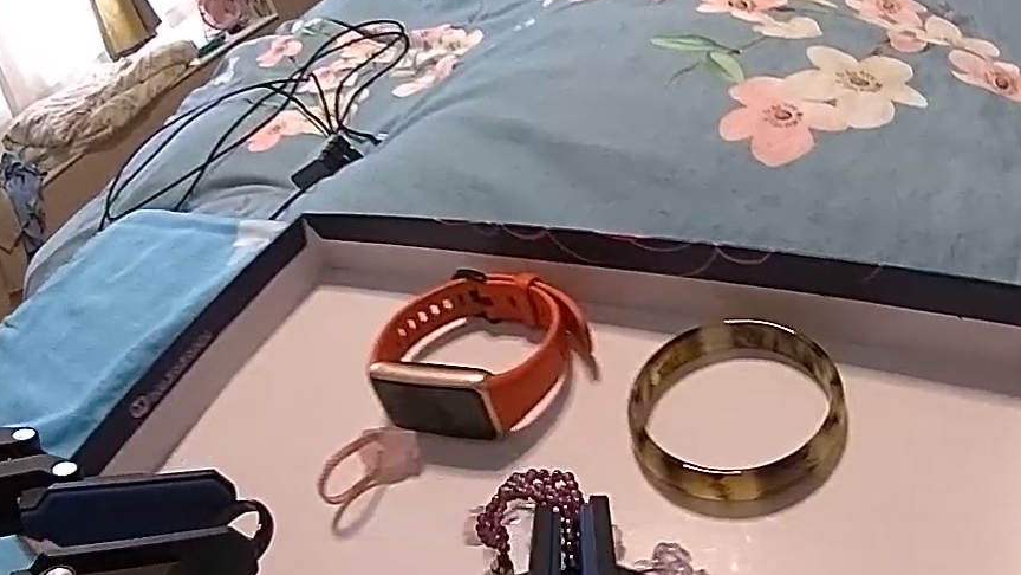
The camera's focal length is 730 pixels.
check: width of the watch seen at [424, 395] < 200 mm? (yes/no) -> yes
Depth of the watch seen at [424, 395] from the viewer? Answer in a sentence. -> From where the picture was taken, the watch seen at [424, 395] is about 213 mm away.
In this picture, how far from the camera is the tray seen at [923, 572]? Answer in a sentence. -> In this image, the depth of the tray seen at [923, 572] is roughly 154 mm.
